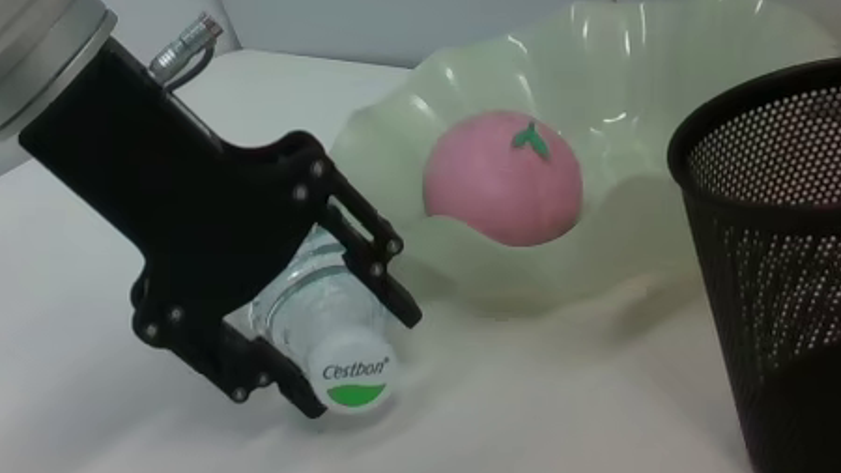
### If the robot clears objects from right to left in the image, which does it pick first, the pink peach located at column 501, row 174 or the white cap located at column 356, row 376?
The pink peach.

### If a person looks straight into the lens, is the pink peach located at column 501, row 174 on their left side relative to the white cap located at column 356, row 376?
Yes.

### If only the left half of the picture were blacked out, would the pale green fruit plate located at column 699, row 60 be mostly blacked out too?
No.

